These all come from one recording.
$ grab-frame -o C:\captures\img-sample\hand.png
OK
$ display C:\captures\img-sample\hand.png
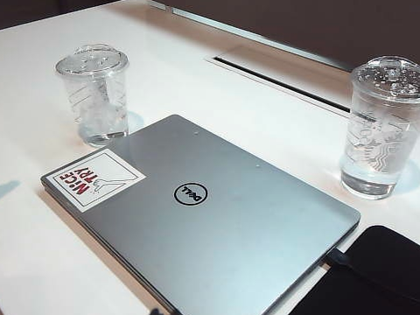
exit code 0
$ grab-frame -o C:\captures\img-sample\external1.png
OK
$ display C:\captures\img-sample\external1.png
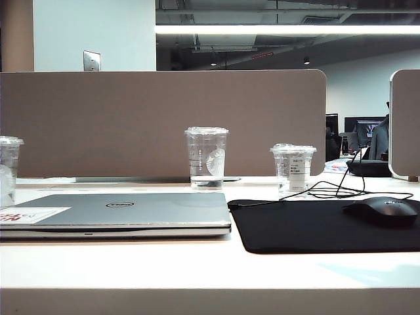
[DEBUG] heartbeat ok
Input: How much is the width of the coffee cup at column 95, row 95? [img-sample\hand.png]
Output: Just about 0.080 m.
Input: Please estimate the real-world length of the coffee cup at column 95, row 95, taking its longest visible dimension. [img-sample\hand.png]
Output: About 0.133 m.
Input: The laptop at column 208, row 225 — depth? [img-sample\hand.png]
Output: 0.435 m.
